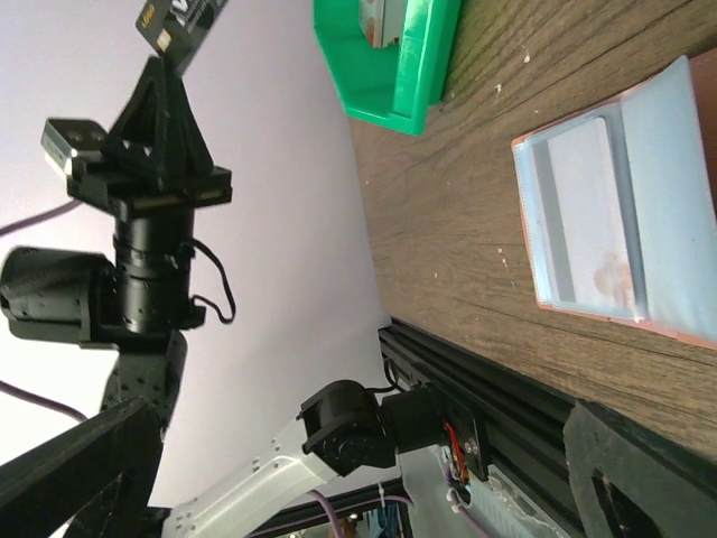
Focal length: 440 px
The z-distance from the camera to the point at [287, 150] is 76 centimetres.
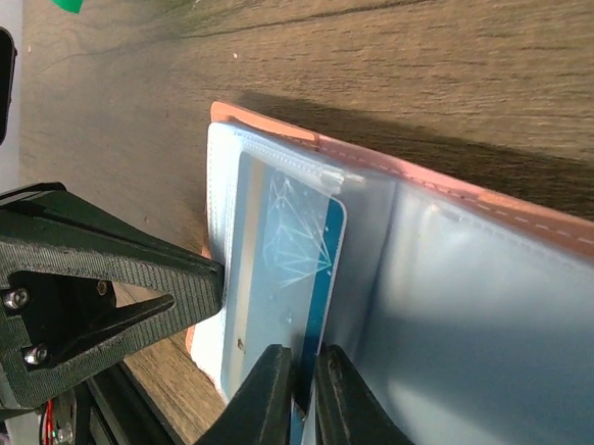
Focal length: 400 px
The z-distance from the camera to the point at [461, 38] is 8 centimetres.
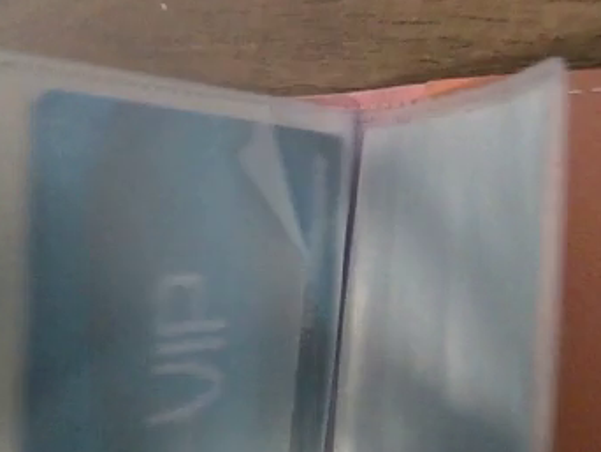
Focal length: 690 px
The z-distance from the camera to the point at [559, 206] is 9 centimetres.
